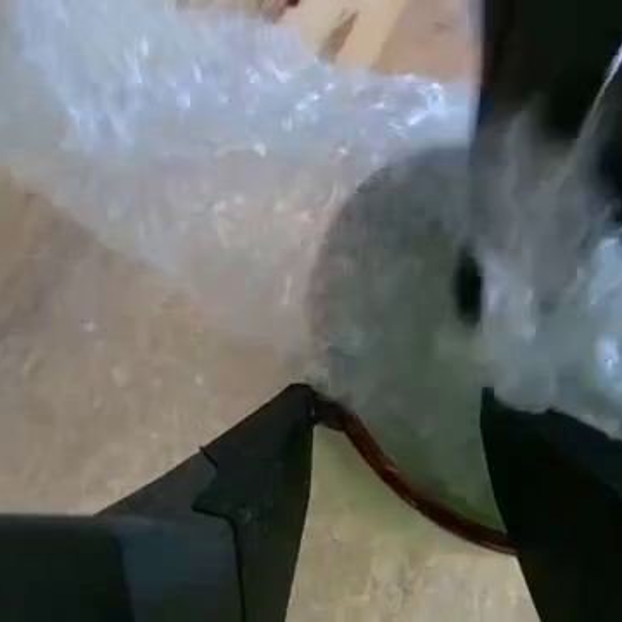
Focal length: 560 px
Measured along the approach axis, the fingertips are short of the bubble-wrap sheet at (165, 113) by 15.9cm.
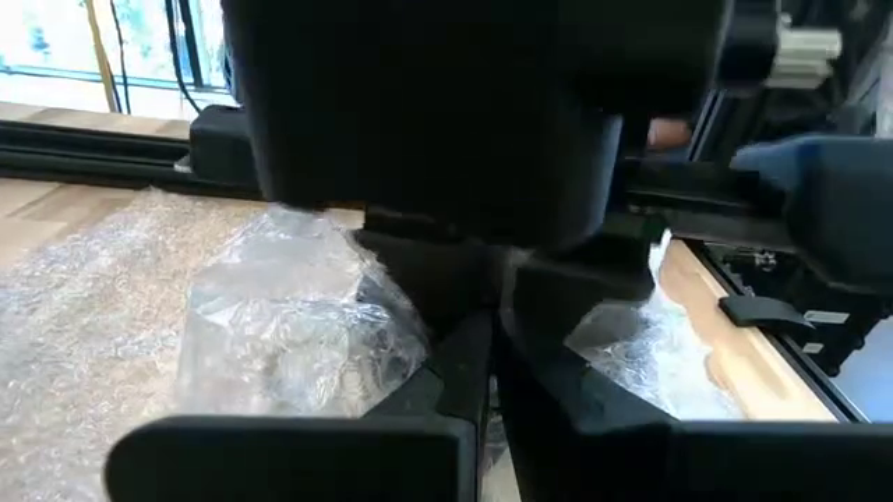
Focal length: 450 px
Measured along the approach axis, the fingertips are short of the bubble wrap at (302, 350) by 1.6cm.
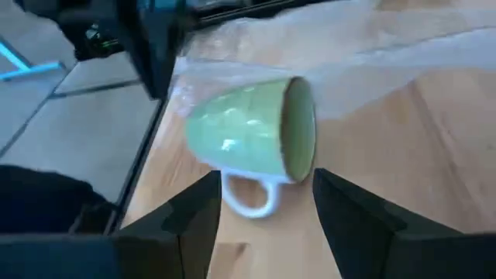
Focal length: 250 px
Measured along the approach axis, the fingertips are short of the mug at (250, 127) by 8.2cm.
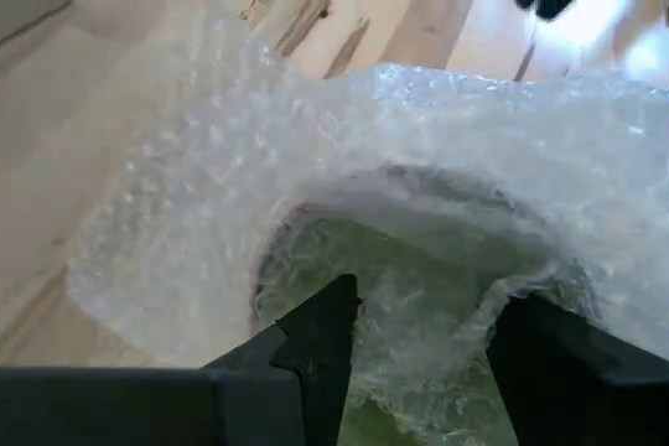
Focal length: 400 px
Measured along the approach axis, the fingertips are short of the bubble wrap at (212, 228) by 9.3cm.
